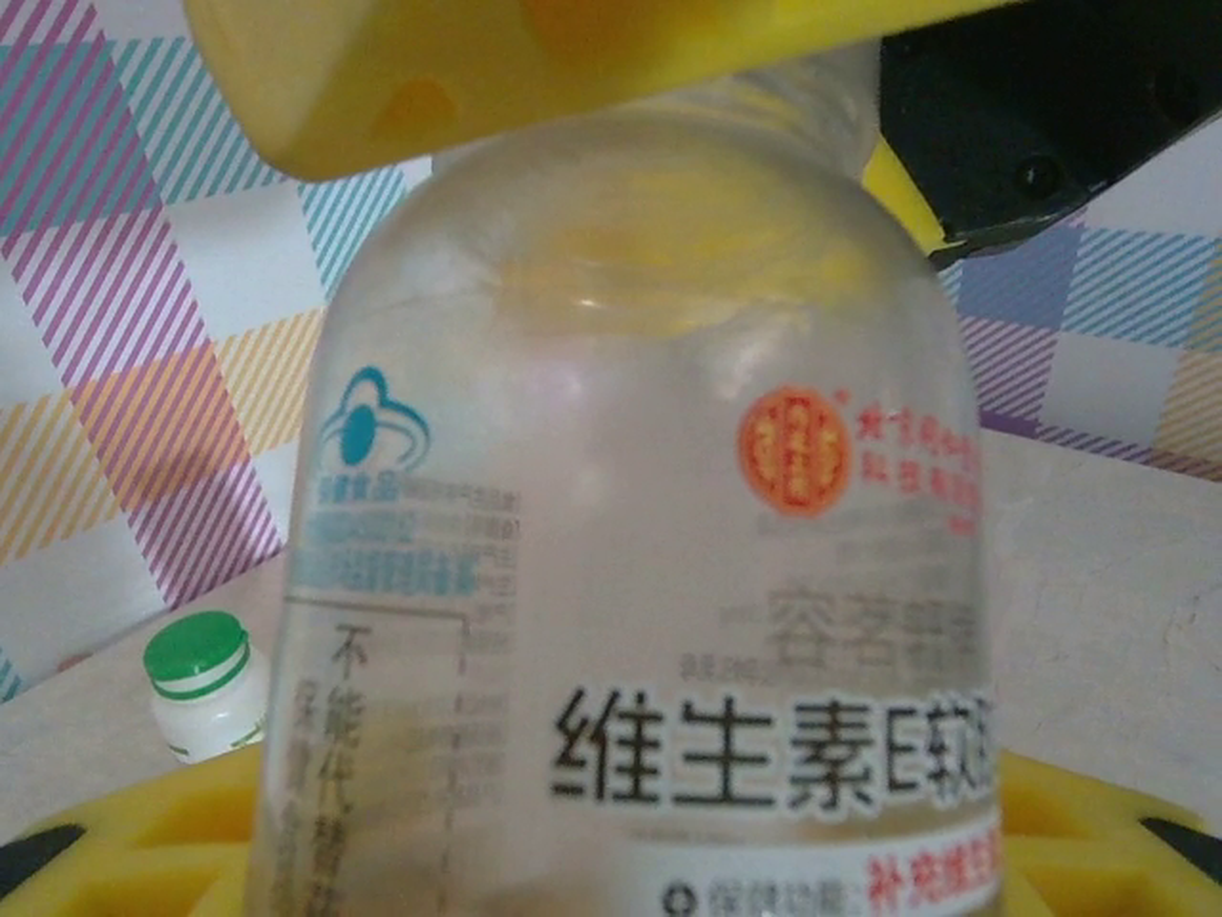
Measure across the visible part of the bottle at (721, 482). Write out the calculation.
True size ≈ 5.5 cm
Endpoints: (297, 485), (979, 481)
Apparent size = √((979 - 297)² + (485 - 481)²) = 682 px
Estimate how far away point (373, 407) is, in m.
0.057
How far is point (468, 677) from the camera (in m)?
0.049
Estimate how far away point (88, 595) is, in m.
0.475
